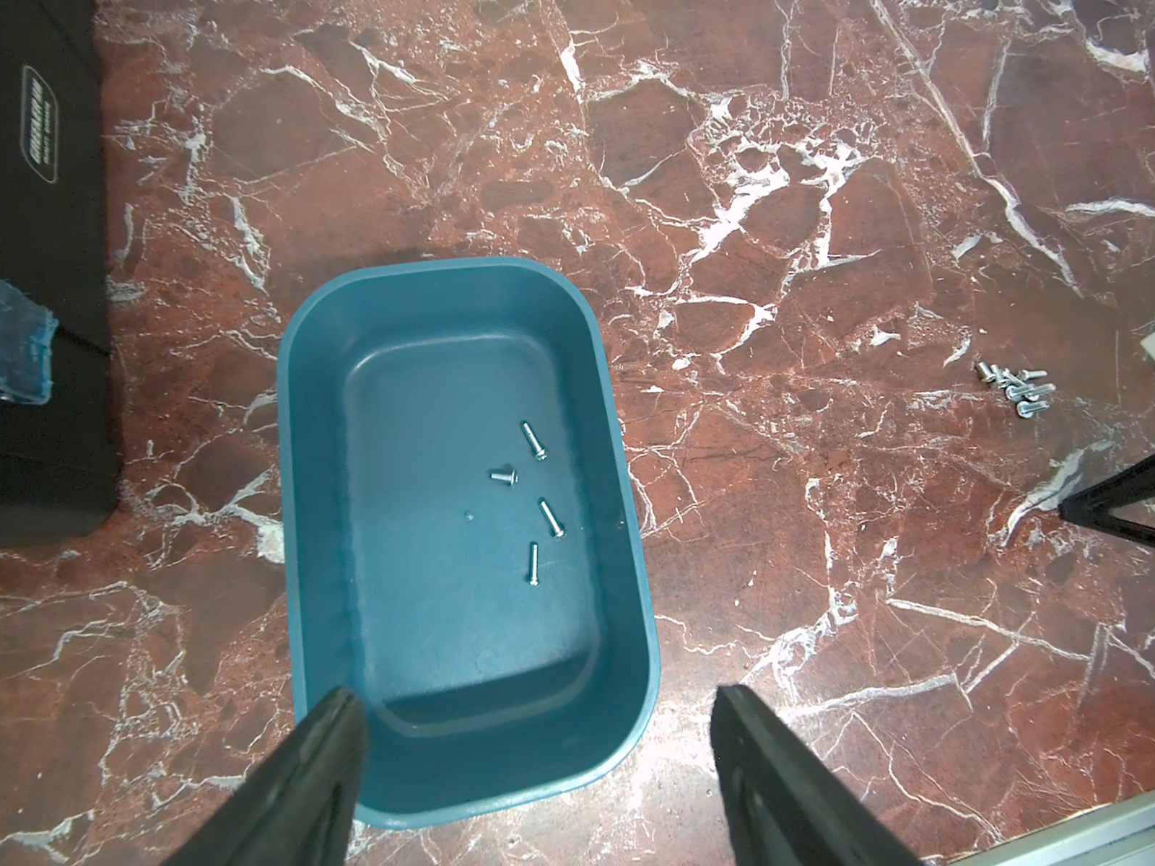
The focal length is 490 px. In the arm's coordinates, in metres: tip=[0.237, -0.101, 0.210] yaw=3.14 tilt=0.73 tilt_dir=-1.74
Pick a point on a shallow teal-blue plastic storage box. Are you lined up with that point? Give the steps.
Shallow teal-blue plastic storage box: at (502, 675)
Spot straight below the gripper: (488, 610)
Gap right in the picture ≈ 0.009 m
Gap up in the picture ≈ -0.033 m
Picture right, in the arm's axes = (cos(yaw), sin(yaw)) = (cos(3.14), sin(3.14)) = (-1.000, 0.002)
Picture up, in the arm's axes = (-sin(yaw), cos(yaw)) = (-0.002, -1.000)
Move = gap right × picture right + gap up × picture up = 0.009 × (-1.000, 0.002) + (-0.033) × (-0.002, -1.000) = (-0.009, 0.033) m
Goal = tip + move = (0.237, -0.101) + (-0.009, 0.033) = (0.228, -0.068) m
Distance to move = √((-0.009)² + 0.033²) = 0.034 m
Lined up (within 0.02 m)? 0.034 ≥ 0.02, so no
